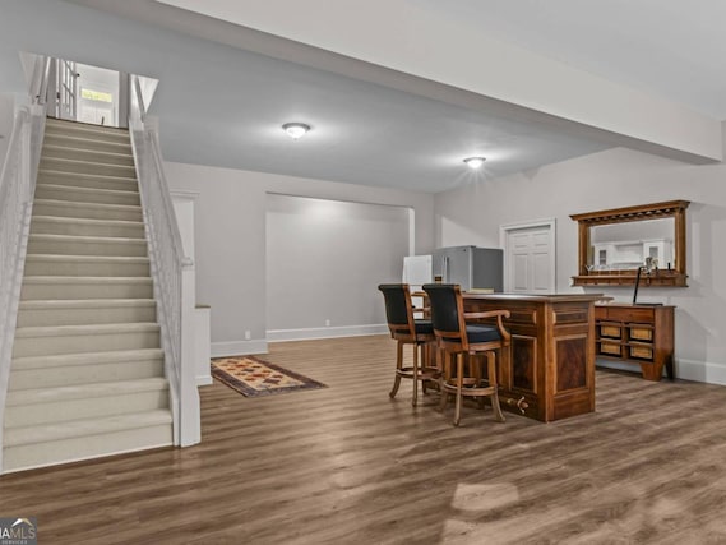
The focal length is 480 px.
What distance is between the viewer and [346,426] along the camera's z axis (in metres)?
3.60

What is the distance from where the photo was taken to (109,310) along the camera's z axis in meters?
3.78

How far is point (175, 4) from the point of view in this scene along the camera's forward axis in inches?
91.2

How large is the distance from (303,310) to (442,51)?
654 cm

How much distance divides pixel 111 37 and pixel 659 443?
15.5 feet

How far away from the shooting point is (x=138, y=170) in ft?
17.4

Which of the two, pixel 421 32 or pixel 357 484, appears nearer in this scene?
pixel 357 484

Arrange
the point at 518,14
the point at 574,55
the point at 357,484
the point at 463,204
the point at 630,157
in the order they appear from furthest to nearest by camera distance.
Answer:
the point at 463,204 → the point at 630,157 → the point at 574,55 → the point at 518,14 → the point at 357,484

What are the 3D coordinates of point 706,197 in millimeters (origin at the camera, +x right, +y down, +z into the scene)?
(3837, -842, 5315)

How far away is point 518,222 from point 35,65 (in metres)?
6.71

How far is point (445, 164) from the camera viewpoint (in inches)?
273

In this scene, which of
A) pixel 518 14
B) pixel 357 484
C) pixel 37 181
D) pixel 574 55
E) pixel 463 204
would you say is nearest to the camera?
pixel 357 484

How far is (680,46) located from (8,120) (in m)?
6.66

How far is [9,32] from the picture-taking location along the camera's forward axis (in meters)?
3.33

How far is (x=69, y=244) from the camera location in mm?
4242

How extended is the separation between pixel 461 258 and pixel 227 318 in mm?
3828

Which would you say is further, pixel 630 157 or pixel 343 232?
pixel 343 232

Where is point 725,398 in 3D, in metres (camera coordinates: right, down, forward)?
(3.44, 1.20, 4.51)

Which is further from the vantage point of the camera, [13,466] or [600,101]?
[600,101]

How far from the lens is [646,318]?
537 centimetres

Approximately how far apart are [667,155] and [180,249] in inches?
191

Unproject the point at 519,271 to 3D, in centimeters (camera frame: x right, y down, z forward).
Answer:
(250, -2, 756)

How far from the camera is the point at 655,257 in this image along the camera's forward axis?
18.8ft
